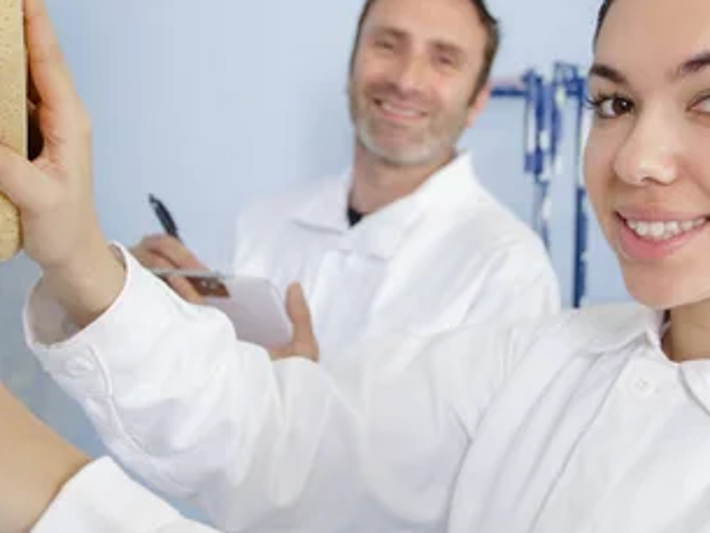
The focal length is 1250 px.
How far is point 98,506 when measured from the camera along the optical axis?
2.15 ft

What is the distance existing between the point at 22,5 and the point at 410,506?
0.54m

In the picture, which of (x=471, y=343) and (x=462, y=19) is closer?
(x=471, y=343)

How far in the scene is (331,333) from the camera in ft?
5.60

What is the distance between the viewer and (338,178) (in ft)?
6.08

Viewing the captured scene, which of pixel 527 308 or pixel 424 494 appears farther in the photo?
pixel 527 308

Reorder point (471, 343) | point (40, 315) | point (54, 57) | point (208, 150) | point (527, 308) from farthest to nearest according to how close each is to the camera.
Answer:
point (208, 150) > point (527, 308) > point (471, 343) > point (40, 315) > point (54, 57)

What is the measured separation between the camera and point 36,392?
169 cm

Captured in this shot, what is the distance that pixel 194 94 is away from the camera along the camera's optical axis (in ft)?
6.36

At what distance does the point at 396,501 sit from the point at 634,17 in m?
0.43

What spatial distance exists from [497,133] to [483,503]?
1222mm

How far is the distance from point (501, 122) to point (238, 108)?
1.47 feet

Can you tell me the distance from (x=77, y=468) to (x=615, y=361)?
0.43m

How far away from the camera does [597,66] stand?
86cm

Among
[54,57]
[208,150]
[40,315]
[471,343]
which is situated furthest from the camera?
[208,150]

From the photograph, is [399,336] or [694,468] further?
[399,336]

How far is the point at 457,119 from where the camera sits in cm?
182

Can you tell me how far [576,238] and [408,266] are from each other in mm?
498

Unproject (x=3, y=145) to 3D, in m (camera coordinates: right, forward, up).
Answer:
(-0.19, 0.68, 0.06)

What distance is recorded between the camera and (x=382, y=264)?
1.70m

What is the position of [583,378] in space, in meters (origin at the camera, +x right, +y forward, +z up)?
(0.17, 0.95, -0.09)

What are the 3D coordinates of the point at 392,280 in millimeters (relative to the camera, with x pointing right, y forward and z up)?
(50, 1676, -19)

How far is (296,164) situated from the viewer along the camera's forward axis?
6.62 ft
